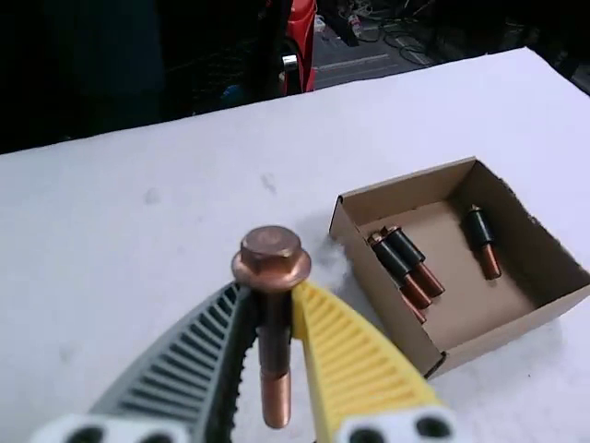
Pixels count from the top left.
3D dist the copper bolt seen at x=271, y=315 to the spot at pixel x=356, y=371: 0.03 m
the spot at pixel x=494, y=259 range from camera: 0.36 m
direct distance the spot at pixel x=494, y=259–the spot at pixel x=293, y=63: 0.55 m
depth reading for the copper bolt seen at x=271, y=315: 0.12 m
lens-to-spot at pixel x=293, y=63 distance: 0.77 m
the spot at pixel x=356, y=371 vs the spot at pixel x=521, y=261 nearer camera: The spot at pixel x=356, y=371
the spot at pixel x=352, y=38 camera depth: 1.98 m
